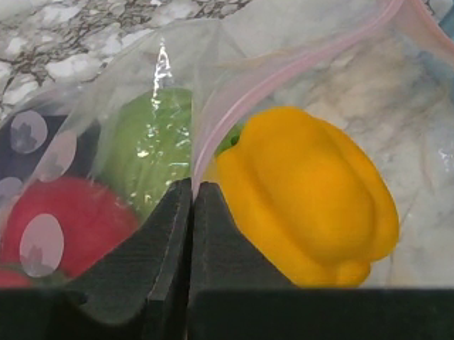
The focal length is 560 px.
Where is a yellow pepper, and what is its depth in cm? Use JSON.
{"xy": [309, 201], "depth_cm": 22.7}
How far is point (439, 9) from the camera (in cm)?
46.8
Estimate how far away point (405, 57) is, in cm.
45.0
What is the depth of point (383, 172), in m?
0.42
